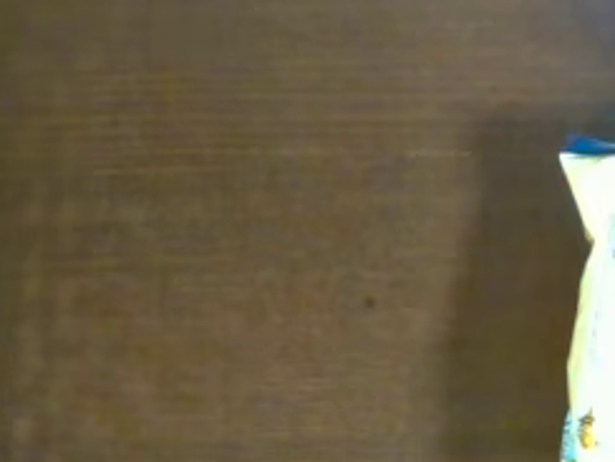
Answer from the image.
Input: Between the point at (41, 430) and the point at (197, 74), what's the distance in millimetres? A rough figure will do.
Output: 191mm.
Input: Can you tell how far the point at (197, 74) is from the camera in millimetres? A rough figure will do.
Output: 420mm.
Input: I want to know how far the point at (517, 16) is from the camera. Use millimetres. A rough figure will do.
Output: 432mm.
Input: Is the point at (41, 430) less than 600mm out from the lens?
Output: Yes.
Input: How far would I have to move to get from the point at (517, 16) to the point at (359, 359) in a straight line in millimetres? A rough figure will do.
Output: 196mm.
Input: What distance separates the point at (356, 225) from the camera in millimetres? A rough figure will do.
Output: 396mm.
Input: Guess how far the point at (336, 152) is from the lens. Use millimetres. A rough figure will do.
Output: 408mm.
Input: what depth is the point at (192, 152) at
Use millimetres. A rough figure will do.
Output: 407mm.
